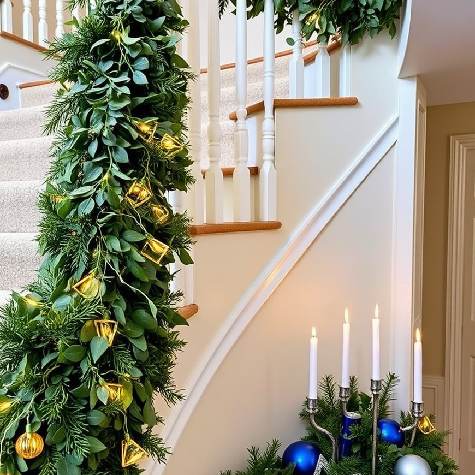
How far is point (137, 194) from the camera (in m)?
0.939
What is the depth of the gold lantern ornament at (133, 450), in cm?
90.3
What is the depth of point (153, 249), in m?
0.953
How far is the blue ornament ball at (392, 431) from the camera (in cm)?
174.8
